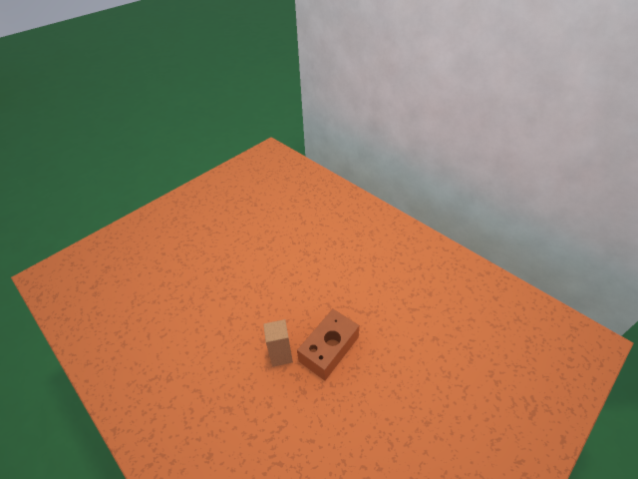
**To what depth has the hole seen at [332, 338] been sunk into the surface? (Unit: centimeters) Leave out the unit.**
3

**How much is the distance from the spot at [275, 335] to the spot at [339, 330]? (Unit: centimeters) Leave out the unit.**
11

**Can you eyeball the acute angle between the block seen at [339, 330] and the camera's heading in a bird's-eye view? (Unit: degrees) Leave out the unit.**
40

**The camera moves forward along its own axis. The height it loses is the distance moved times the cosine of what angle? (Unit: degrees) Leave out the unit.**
43

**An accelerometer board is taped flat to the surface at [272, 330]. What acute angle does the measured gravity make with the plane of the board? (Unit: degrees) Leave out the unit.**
90

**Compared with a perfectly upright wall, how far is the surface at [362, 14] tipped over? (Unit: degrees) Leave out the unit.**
0

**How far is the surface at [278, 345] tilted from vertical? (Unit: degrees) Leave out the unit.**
0

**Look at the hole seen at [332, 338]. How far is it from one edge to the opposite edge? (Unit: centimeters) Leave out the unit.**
3

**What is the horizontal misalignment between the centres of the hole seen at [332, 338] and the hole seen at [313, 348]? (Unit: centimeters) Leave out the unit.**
4

